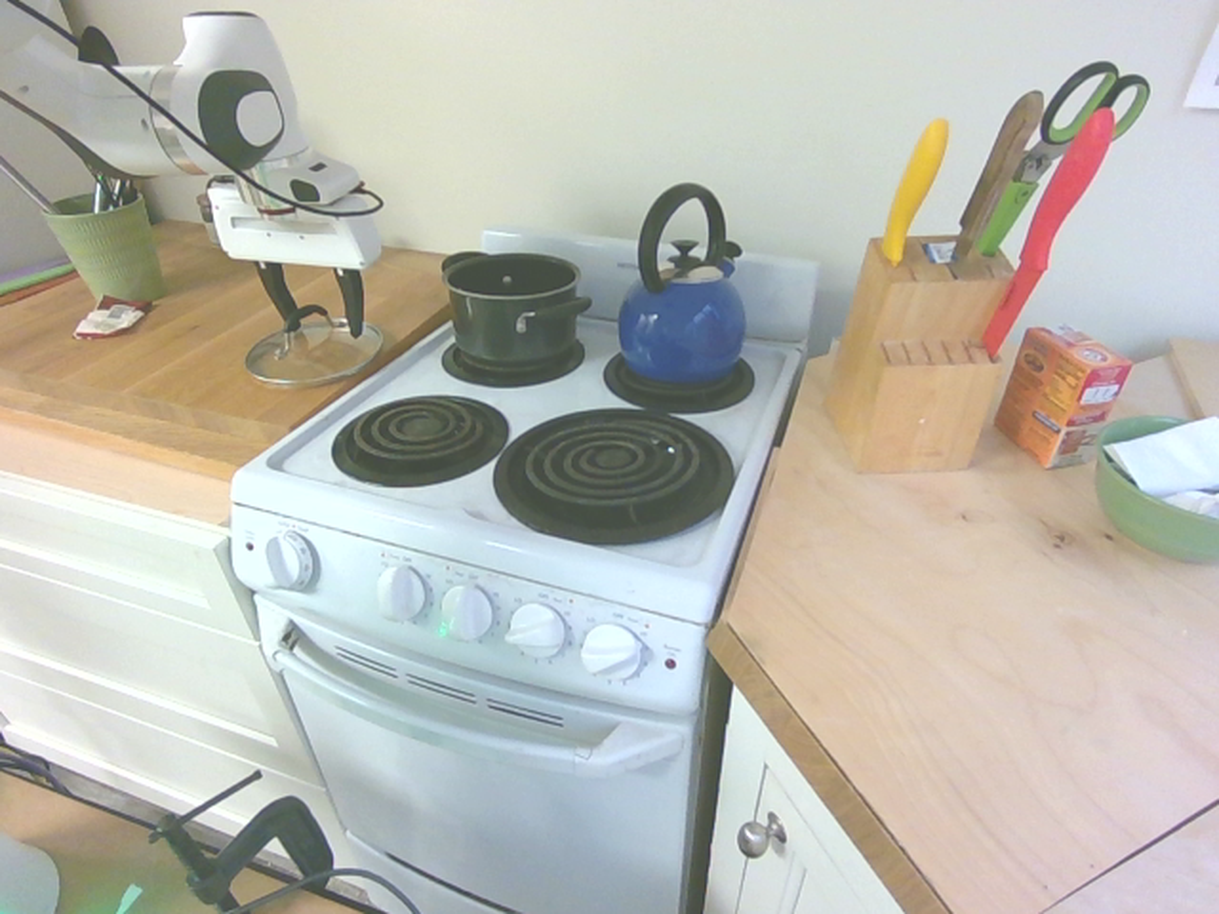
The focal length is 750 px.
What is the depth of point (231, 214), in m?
0.85
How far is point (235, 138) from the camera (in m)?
0.68
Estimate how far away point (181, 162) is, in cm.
68.8
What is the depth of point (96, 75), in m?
0.67
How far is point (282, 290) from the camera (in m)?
0.91
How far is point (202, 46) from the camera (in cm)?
68.0
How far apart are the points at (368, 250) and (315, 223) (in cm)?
6.3
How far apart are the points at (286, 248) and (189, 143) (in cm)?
18.9
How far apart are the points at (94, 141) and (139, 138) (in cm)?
4.4
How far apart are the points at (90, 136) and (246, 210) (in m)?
0.18
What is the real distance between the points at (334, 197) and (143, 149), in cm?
17.1
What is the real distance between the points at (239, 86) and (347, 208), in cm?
15.5
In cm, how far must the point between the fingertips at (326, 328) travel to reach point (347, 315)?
5.7
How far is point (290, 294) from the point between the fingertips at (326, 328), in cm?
5.8
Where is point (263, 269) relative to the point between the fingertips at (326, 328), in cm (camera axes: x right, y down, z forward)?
-5.9, -6.3, -4.2
